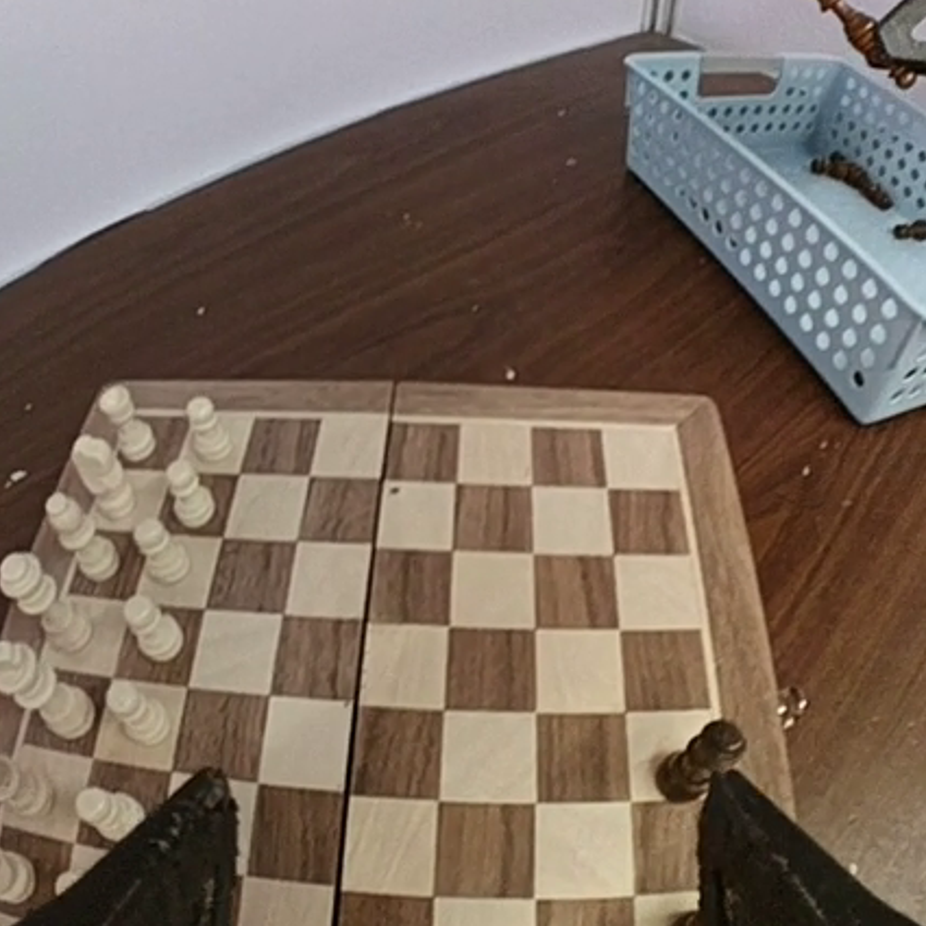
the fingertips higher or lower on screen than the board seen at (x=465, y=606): lower
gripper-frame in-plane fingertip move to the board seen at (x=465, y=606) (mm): left 1 / down 72
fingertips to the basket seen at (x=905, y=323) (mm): 290
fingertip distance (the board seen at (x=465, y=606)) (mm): 158
